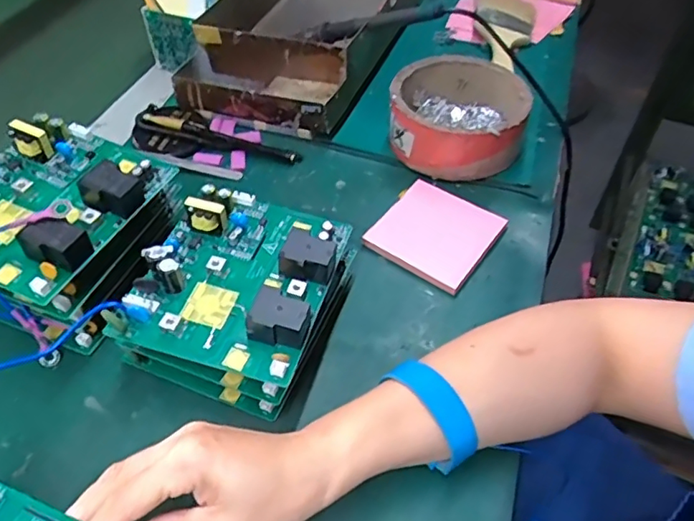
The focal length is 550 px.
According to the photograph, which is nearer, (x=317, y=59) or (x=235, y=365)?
(x=235, y=365)

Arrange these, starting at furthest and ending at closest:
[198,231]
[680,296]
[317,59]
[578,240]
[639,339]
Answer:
[578,240] → [680,296] → [317,59] → [198,231] → [639,339]

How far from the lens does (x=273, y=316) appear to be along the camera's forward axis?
31.5 centimetres

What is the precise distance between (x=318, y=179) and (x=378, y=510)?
0.935ft

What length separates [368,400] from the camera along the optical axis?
0.993ft

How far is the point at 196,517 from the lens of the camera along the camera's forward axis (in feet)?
0.847

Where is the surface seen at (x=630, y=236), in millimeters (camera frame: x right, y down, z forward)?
(522, -44, 1005)

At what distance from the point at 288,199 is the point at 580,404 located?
0.946ft

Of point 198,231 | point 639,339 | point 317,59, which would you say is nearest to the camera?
point 639,339

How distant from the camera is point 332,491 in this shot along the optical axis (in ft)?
0.888

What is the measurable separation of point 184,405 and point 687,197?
1.100 m

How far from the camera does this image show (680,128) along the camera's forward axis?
43.94 inches

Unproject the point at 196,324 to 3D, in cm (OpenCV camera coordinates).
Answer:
(-8.9, 3.8, 33.2)

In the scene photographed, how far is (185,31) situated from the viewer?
21.82 inches

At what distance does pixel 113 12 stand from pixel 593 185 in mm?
1058

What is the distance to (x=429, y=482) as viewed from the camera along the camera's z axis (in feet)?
1.069

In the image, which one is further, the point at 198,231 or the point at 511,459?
the point at 198,231

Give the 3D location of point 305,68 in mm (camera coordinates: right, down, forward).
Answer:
(-38, -179, 519)

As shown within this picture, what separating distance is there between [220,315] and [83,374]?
0.366 feet

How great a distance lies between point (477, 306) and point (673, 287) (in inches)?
27.95

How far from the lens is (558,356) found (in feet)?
1.027

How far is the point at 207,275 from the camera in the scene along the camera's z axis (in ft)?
1.159

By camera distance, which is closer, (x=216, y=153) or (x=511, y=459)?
(x=511, y=459)
